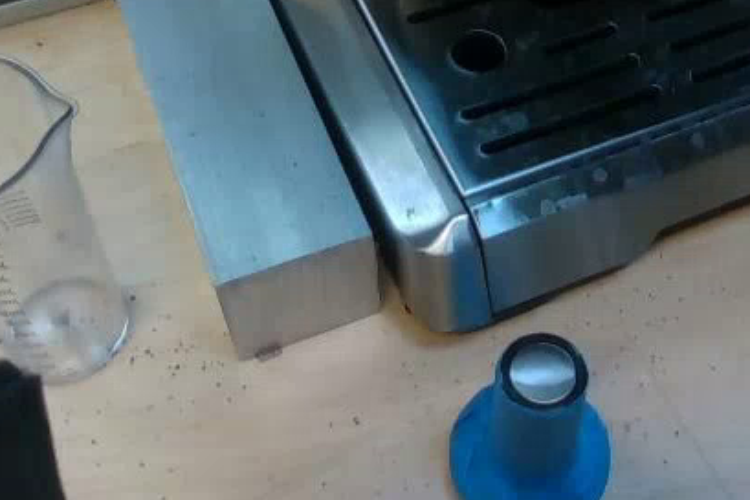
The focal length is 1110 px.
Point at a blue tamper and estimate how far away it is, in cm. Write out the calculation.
Location: (529, 445)
Endpoints: (474, 396), (604, 491)
Size in pixels = sqrt((604 - 474)^2 + (491 - 396)^2) = 161 px
Physical size: about 4.9 cm
Depth = focal length * physical size / size in pixels = 1110 * 4.9 / 161 = 33.8 cm
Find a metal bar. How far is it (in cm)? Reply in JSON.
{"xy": [220, 83], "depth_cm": 37.5}
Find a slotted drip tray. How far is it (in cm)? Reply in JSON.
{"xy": [697, 28], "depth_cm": 39.1}
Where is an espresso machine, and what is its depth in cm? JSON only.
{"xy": [422, 211], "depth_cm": 34.4}
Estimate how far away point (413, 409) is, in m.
0.366
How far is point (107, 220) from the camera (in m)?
0.404
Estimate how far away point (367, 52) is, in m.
0.380
